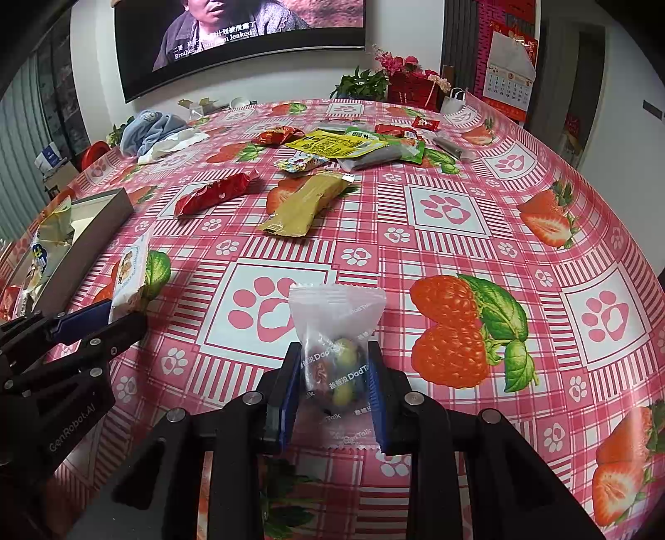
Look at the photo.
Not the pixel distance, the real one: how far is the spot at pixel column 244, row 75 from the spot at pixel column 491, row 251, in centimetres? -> approx. 180.1 centimetres
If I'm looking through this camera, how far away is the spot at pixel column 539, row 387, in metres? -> approx. 0.106 metres
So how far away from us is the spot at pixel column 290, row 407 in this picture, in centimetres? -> approx. 7.9 centimetres
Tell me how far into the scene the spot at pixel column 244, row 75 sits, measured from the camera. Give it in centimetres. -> approx. 116.7 centimetres
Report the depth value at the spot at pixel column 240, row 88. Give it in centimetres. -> approx. 123.8 centimetres
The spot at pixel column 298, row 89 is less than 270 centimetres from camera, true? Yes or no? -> yes
